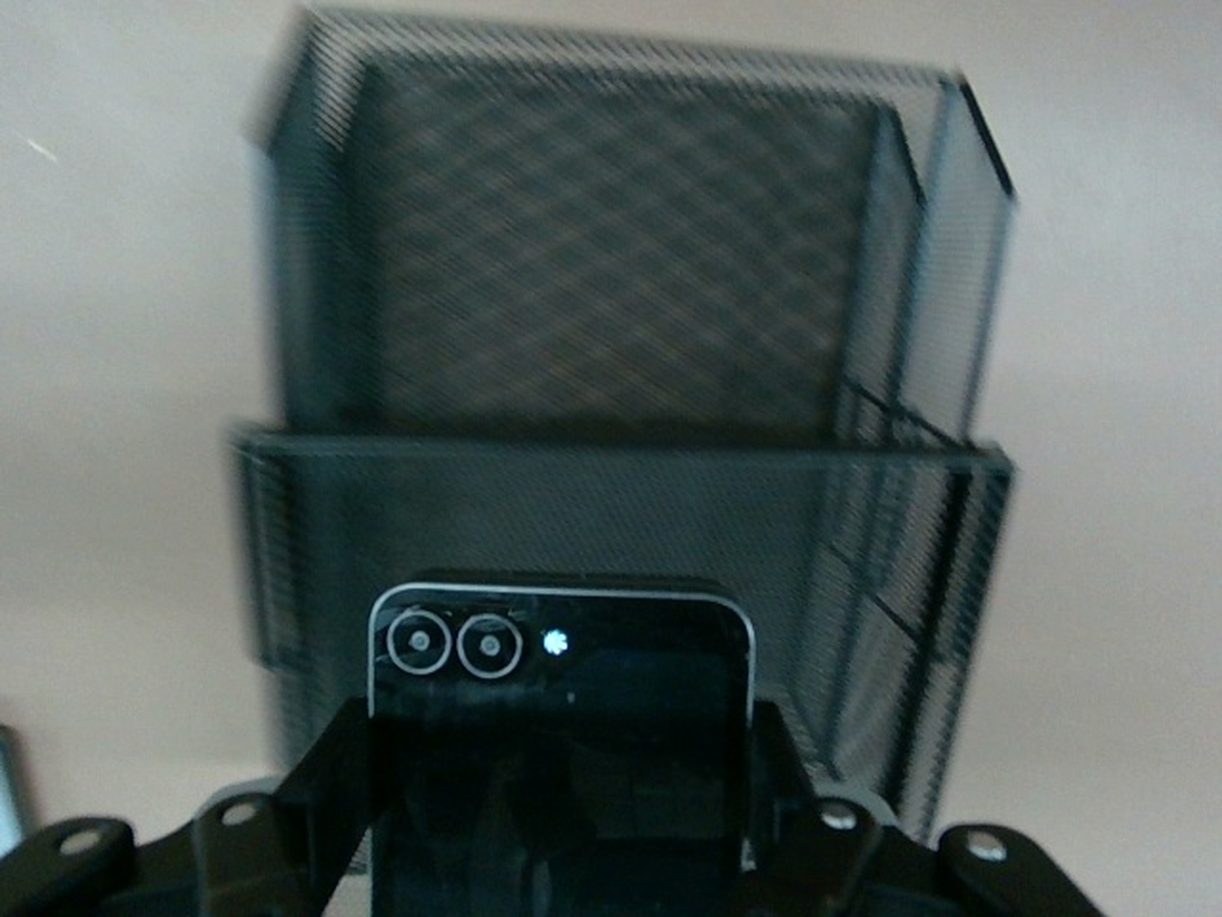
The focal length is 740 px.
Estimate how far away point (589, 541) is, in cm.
39.5
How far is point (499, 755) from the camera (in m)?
0.14
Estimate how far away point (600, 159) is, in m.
0.34
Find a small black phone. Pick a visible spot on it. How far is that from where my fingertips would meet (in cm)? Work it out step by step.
Where the fingertips would meet: at (567, 730), depth ≈ 16.4 cm
Small black phone: at (566, 717), depth ≈ 13.5 cm
Forward = object depth − fingertip depth = 13.5 − 16.4 = -2.9 cm
Right of the fingertips ≈ 0.2 cm
Down from the fingertips ≈ -1.3 cm
Straight-line distance = √(forward² + right² + down²) = √((-2.9)² + 0.2² + (-1.3)²) = 3.2 cm
